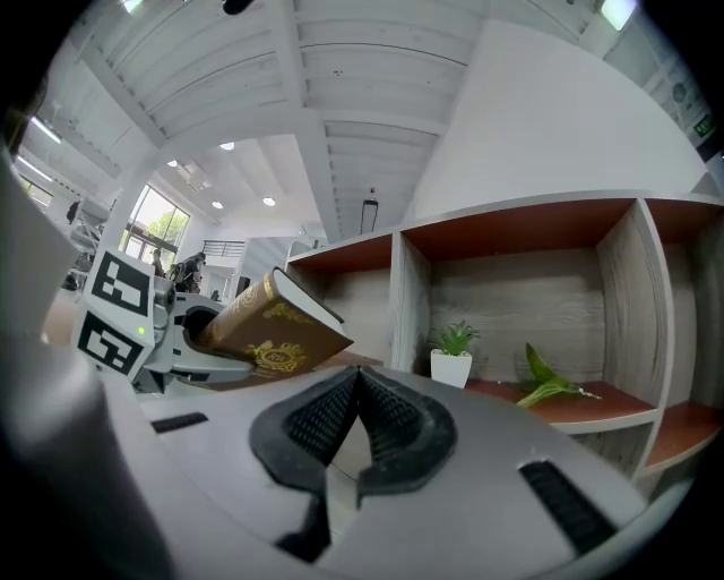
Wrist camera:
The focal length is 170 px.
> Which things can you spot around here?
There is a brown book with gold decoration, a small potted plant, a loose green leafy stem, a shelving unit, and two grippers, one with black-and-white markers.
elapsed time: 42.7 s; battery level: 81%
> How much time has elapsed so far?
So far, 42.7 s have elapsed.
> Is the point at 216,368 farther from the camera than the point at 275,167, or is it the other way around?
The point at 275,167, it's more distant.
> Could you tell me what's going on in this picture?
A wide-angle view from a gripper shows another gripper holding a brown and gold book beside a shelving unit with greenery on it, in a bright white room.
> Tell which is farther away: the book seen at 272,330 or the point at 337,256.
The point at 337,256 is the farther one.
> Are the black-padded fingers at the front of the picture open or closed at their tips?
Closed at the tips
